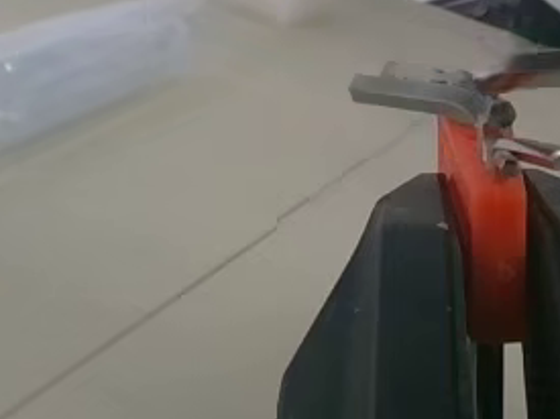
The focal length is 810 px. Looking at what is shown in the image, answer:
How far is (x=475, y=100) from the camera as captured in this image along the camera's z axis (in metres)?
0.093

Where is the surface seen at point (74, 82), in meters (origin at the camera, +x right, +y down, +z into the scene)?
(-0.130, -0.082, 0.532)

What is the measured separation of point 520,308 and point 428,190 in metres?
0.018

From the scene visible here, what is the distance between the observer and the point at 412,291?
7.0 centimetres

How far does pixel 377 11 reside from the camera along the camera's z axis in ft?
2.571

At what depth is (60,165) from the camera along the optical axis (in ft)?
1.553

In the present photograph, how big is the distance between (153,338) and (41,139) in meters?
0.183

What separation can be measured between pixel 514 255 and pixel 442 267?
0.038ft

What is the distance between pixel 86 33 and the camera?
0.554 meters

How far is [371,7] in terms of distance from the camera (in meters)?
0.786

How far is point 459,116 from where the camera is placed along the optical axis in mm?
94

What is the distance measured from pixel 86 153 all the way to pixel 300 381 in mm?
435

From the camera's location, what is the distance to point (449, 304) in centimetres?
6.9

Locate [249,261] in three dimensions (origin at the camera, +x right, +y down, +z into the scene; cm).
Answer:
(-1.4, 2.6, 41.5)

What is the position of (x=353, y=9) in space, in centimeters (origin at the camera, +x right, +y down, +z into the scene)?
(7.2, -19.8, 77.7)

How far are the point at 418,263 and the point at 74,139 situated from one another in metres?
0.446

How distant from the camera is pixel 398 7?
0.799 meters

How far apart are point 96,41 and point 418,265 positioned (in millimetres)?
514
